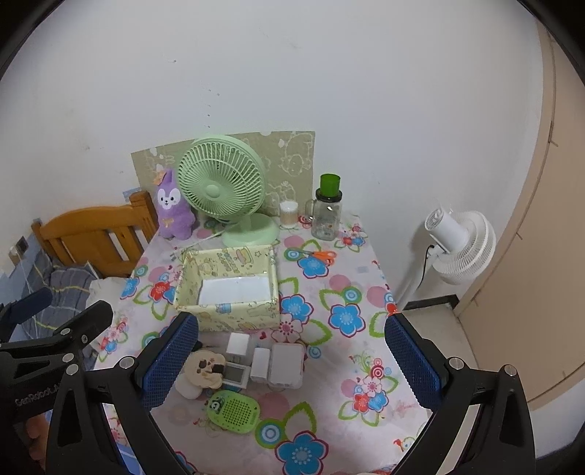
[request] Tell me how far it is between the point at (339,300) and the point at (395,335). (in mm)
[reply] approx. 420 mm
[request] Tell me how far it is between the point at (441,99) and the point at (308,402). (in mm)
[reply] approx. 907 mm
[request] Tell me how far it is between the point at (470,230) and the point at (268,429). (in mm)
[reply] approx. 845 mm
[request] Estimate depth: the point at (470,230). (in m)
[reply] approx. 0.617 m
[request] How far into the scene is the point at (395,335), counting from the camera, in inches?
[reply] approx. 3.7 in
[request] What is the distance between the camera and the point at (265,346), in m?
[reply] approx. 0.420 m
